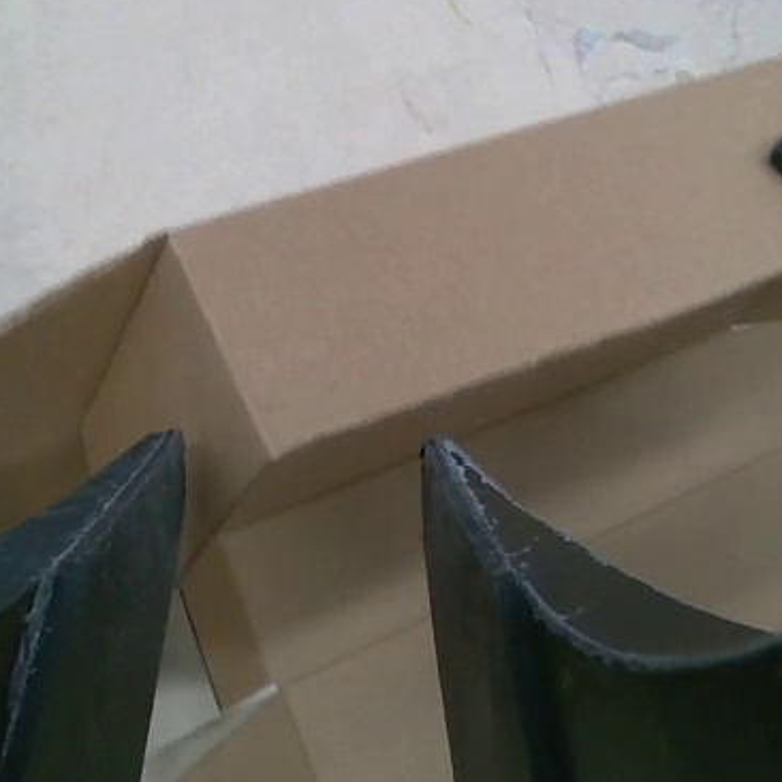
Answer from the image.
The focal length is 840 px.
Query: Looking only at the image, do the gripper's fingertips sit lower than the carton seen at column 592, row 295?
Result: yep
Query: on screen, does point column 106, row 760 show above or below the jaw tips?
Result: below
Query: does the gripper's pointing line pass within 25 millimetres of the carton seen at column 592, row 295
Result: nope
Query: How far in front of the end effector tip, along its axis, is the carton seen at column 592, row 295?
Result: 0.035 metres
